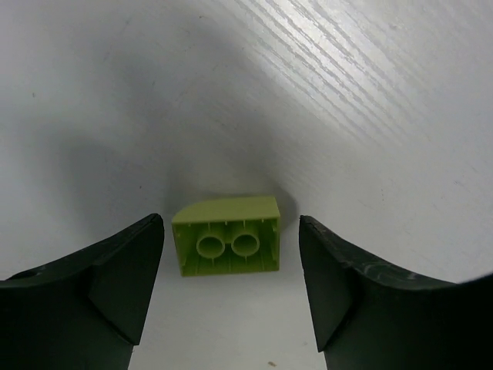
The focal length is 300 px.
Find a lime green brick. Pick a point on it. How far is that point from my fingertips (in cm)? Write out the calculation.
Where the fingertips would meet: pixel (229, 222), depth ≈ 14.9 cm
Lime green brick: pixel (228, 235), depth ≈ 13.9 cm
Forward = object depth − fingertip depth = 13.9 − 14.9 = -1.0 cm
Right of the fingertips ≈ 0.0 cm
Down from the fingertips ≈ 0.5 cm
Distance = √(forward² + right² + down²) = √((-1.0)² + 0.0² + 0.5²) = 1.1 cm
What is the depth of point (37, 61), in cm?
12.2
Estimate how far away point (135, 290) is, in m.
0.112
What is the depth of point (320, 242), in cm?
10.7
